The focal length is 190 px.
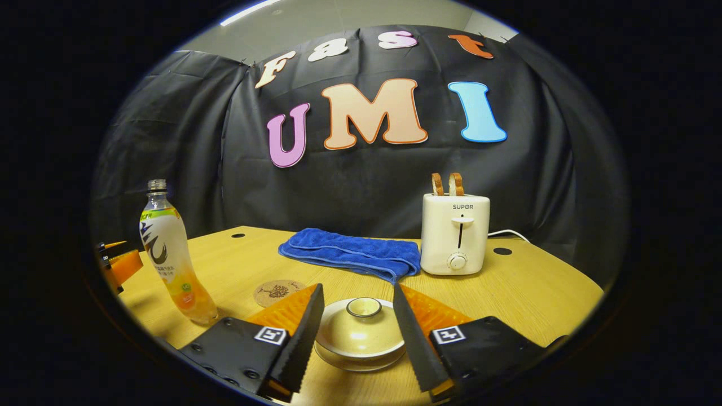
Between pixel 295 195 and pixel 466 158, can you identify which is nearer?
pixel 466 158

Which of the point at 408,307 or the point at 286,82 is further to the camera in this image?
the point at 286,82

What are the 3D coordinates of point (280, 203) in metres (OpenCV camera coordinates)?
(-0.408, -0.021, 0.841)

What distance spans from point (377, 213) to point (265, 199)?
0.588 meters

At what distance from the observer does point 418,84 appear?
0.535 metres

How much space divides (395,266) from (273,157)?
2.724 feet

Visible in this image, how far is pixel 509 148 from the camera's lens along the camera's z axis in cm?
44.4

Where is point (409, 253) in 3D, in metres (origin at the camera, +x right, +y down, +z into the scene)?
(0.110, 0.120, 0.394)

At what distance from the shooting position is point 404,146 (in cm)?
60.8

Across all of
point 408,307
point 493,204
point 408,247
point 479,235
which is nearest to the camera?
point 408,307

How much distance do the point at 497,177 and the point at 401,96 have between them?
1.595ft

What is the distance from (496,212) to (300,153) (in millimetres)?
838

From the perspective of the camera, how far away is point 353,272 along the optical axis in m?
0.370

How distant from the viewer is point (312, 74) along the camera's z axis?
0.651m

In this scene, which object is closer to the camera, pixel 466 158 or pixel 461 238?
pixel 461 238

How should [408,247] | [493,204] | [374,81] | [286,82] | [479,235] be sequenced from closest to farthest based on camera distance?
[479,235]
[408,247]
[493,204]
[374,81]
[286,82]

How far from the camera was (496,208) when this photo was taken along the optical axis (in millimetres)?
500

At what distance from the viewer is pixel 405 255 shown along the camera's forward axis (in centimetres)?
38.1

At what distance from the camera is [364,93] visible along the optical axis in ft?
1.938

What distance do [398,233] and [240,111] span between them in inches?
46.83

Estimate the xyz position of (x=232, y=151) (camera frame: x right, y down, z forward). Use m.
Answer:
(-0.741, -0.362, 0.802)

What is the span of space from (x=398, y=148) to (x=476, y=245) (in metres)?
0.470

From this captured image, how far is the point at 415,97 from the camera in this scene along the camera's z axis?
55.3 centimetres
